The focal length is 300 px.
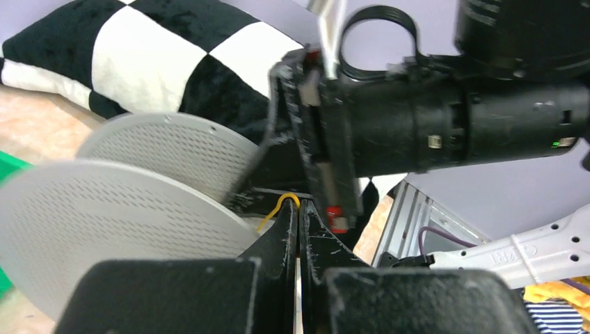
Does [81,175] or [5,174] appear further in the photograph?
[5,174]

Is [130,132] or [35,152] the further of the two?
[35,152]

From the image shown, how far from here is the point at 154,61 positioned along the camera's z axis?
42.7cm

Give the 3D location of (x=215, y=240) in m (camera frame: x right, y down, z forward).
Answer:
(-0.040, 0.035, 0.144)

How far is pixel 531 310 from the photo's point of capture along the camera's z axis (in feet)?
2.044

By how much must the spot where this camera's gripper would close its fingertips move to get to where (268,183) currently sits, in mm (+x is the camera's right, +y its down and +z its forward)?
(-20, -9, 45)

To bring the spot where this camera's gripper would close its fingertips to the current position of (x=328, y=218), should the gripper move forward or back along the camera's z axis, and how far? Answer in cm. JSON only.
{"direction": "forward", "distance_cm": 2.6}

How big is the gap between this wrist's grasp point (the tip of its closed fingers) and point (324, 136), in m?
0.038

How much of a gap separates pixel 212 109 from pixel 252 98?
6.1 cm

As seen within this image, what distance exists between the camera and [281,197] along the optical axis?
0.197 m

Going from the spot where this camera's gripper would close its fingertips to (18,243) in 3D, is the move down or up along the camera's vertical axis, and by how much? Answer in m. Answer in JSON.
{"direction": "down", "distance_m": 0.022}

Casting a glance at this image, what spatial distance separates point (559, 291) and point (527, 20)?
30.94 inches

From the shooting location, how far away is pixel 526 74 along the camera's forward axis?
0.122m

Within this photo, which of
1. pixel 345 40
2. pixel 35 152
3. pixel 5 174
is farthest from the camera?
pixel 345 40

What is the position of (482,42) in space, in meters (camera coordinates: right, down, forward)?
(0.073, -0.050, 0.120)

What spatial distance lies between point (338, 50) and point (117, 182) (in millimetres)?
121

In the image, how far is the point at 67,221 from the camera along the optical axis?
15.2 centimetres

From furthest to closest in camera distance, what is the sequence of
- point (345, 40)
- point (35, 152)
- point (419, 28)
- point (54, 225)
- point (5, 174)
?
point (345, 40), point (419, 28), point (35, 152), point (5, 174), point (54, 225)

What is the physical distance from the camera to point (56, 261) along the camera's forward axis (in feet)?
0.548

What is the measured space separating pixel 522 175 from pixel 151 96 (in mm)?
698

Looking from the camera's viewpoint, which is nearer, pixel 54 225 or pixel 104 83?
pixel 54 225

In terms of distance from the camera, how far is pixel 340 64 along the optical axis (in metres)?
0.151

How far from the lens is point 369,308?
0.101 ft

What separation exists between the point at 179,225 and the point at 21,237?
94 millimetres

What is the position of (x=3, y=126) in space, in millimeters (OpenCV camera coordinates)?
(-456, -62, 458)

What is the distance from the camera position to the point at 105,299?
0.032 meters

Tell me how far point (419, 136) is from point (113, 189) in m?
0.150
